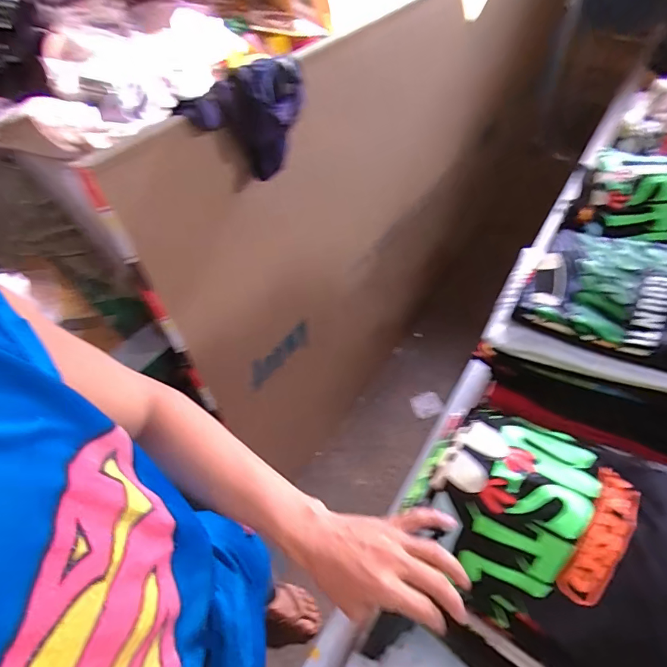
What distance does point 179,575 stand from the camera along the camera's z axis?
0.351m

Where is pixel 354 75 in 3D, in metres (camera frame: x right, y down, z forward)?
(0.044, -0.551, 0.892)

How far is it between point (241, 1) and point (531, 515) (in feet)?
6.354

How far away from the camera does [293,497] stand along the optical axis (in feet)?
1.346

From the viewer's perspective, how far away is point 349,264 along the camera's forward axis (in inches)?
46.49

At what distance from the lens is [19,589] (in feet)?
0.661

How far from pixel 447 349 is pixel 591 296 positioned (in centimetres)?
124.6

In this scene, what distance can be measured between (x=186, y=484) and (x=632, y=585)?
0.402 meters

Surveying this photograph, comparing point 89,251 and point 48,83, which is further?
point 48,83

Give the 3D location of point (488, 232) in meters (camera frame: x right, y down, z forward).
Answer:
(0.696, -0.453, 1.875)

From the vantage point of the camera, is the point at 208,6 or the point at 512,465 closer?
the point at 512,465

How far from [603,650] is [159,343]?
696 millimetres

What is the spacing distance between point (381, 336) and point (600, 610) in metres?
1.424

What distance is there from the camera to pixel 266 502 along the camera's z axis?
39.8cm

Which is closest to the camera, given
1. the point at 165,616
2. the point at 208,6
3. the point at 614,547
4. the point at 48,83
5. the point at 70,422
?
the point at 70,422

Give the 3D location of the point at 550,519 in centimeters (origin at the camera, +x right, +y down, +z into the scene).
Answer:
(20.3, 17.4, 39.0)

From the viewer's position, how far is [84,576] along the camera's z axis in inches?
9.38

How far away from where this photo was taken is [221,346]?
0.924 metres

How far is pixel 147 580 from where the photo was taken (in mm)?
304

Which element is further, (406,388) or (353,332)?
(406,388)

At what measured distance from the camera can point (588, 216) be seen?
65.2 centimetres

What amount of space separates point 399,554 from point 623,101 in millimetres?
1583

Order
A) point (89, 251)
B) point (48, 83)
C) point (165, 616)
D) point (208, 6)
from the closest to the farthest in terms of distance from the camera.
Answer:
point (165, 616) < point (89, 251) < point (48, 83) < point (208, 6)
